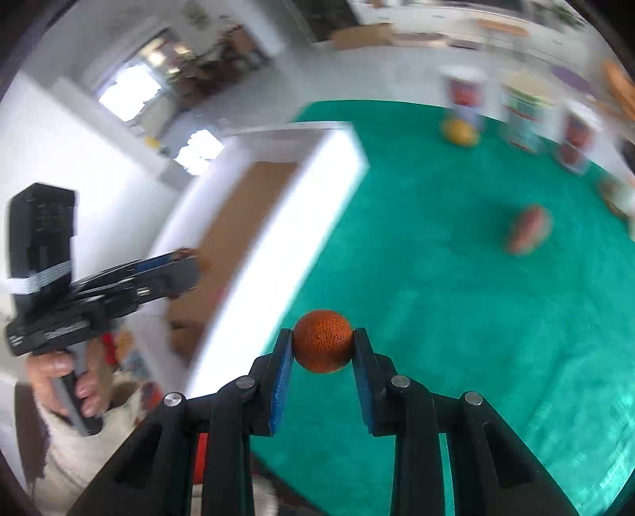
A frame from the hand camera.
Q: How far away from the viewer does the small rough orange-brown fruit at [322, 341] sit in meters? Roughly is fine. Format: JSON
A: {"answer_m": 0.11}
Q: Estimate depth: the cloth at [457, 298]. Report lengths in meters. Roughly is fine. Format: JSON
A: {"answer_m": 0.24}
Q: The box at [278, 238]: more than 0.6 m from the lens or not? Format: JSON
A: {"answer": false}
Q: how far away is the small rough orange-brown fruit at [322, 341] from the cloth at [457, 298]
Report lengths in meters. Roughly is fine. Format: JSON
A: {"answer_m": 0.20}
